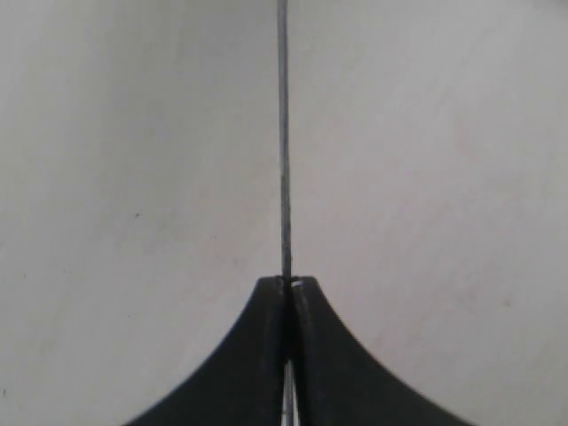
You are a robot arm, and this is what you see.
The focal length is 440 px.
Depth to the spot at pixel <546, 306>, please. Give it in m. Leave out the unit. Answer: 0.168
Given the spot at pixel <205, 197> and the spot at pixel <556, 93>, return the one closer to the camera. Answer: spot at pixel <556, 93>
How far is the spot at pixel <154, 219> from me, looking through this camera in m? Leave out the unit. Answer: 0.230
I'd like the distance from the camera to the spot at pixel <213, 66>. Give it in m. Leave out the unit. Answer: 0.206
